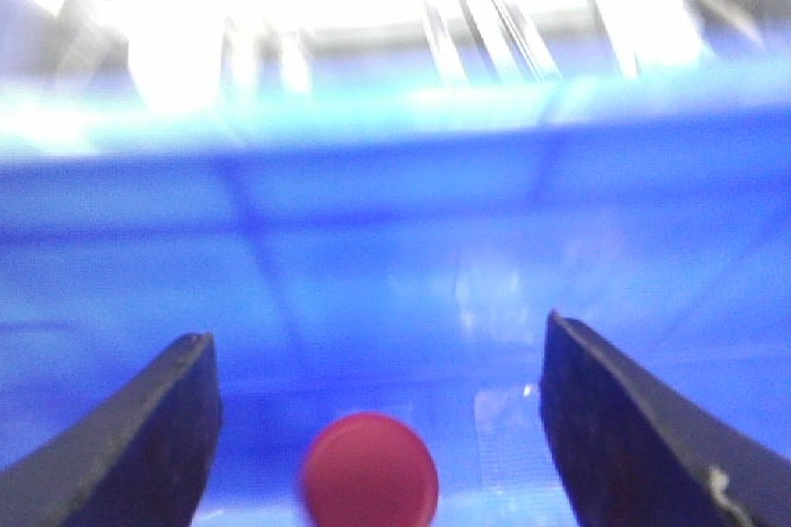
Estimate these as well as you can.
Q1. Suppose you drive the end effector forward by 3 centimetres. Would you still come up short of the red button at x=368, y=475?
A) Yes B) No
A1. A

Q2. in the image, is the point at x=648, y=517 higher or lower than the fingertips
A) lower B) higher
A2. A

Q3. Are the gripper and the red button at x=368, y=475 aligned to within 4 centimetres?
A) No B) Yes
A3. A

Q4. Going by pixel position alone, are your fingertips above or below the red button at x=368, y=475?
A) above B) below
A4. A

